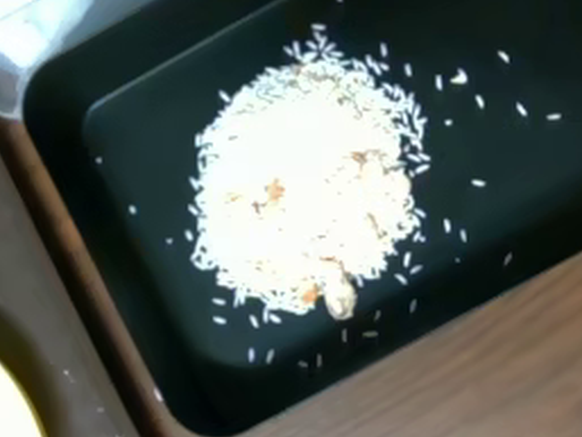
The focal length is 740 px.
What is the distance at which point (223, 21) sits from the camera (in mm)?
368

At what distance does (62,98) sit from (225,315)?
0.129m

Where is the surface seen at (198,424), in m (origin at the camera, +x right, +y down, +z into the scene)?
(-0.042, 0.094, 0.333)

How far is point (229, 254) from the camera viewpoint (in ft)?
1.170

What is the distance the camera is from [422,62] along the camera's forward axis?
1.163 feet

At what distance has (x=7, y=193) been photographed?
37.6cm

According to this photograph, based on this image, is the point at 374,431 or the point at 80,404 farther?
the point at 80,404

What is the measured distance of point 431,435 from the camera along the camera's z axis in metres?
0.333

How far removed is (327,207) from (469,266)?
0.238ft

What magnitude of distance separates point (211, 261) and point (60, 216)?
0.265 ft

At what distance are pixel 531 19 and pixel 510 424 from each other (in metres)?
0.192

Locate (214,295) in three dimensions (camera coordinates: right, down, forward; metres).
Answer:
(-0.036, 0.038, 0.356)

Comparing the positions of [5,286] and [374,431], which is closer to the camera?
[374,431]

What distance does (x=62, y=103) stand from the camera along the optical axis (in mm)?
364

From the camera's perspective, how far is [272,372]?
34.8cm

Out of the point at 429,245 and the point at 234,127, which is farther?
the point at 234,127

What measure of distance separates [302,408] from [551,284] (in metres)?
0.131

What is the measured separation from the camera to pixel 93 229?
0.353 metres

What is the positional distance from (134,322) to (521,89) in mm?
211

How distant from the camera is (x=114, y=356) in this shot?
362 mm

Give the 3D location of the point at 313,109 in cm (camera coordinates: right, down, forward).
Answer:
(1.2, -5.1, 35.8)
